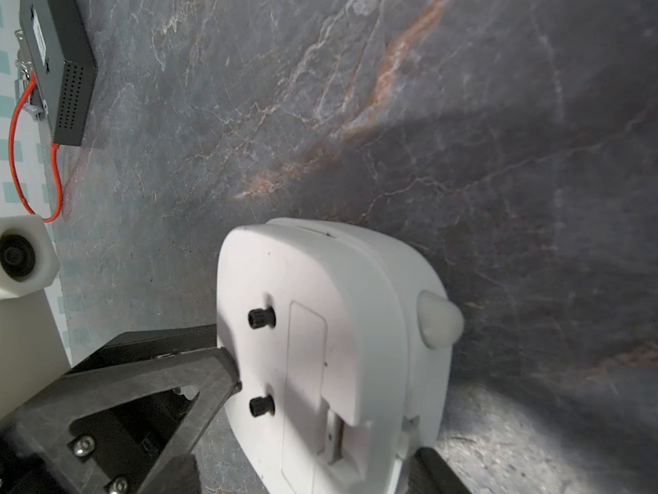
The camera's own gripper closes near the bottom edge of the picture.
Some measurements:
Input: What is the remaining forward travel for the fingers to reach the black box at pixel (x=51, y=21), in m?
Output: Approx. 0.322 m.
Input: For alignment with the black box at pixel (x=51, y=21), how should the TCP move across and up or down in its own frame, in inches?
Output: Left 9.3 in, up 6.2 in.
